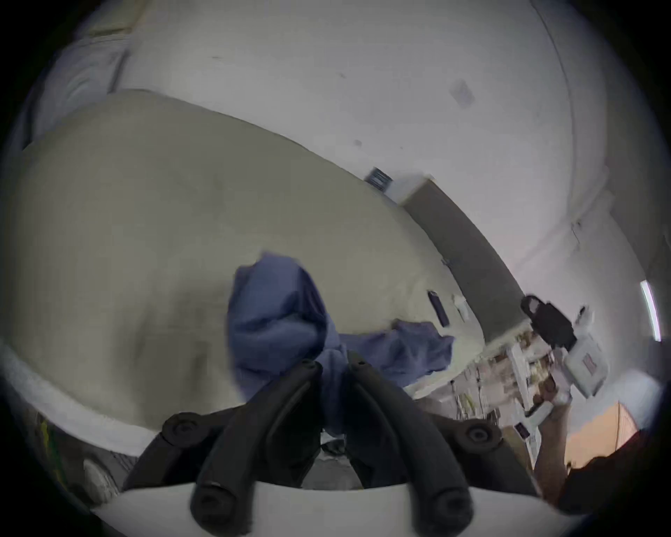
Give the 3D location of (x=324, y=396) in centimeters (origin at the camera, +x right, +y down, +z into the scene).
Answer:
(-0.5, 6.2, 8.4)

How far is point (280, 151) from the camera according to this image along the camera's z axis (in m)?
0.71

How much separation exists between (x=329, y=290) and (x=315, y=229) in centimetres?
17.7

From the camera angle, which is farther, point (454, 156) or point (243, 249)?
point (454, 156)

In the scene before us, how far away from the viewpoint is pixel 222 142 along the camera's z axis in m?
0.49

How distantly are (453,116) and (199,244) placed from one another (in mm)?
1614

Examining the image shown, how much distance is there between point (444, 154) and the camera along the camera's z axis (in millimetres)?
1200

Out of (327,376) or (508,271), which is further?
(508,271)

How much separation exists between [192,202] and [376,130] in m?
1.16

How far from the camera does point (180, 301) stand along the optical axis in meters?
0.20

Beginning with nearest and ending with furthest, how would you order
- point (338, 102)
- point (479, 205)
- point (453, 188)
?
1. point (338, 102)
2. point (453, 188)
3. point (479, 205)

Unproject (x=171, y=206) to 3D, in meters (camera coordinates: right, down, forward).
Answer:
(-0.292, -0.112, 0.261)

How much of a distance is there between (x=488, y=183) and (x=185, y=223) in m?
2.25

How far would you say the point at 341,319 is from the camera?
1.192 ft

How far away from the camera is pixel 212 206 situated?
0.32 m

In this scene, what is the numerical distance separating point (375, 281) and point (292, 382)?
45.9 centimetres

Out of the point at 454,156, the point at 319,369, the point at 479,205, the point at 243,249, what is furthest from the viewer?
the point at 479,205

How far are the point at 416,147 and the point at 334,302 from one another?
51.74 inches

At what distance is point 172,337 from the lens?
0.17 m

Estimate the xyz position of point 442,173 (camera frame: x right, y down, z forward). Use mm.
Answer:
(862, -776, 1339)

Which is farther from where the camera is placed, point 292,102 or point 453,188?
point 453,188

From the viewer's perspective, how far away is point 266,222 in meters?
0.39

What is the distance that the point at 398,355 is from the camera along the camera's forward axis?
1.093 feet
